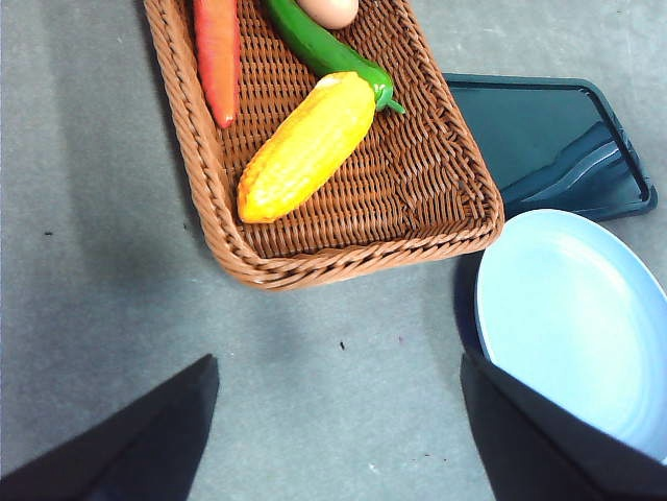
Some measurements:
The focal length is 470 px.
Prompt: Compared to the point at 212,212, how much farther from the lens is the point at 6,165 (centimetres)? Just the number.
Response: 3.8

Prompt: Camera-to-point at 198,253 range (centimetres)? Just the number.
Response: 29.8

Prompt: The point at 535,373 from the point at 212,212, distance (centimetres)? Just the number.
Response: 26.0

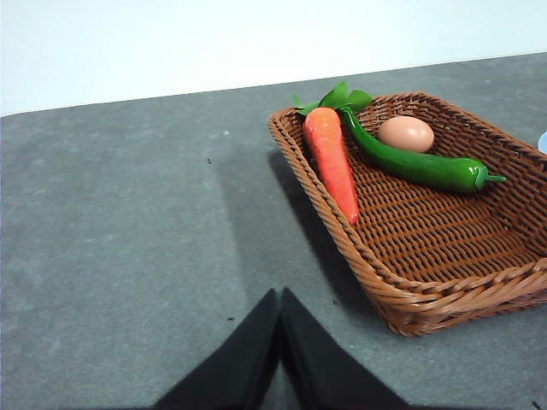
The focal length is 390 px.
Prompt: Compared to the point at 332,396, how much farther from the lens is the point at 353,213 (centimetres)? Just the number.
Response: 25.3

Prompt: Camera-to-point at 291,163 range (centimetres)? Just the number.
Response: 32.4

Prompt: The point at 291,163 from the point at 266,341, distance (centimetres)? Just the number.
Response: 24.4

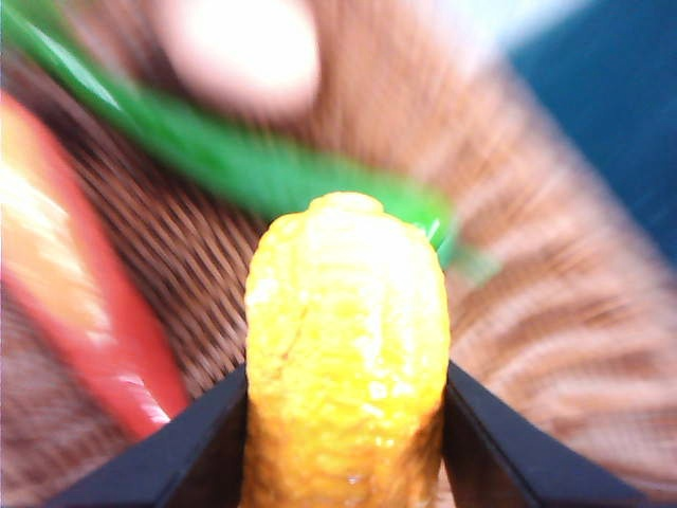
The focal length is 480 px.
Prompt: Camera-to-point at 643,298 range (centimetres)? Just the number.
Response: 16.4

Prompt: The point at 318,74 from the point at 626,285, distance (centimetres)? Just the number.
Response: 13.5

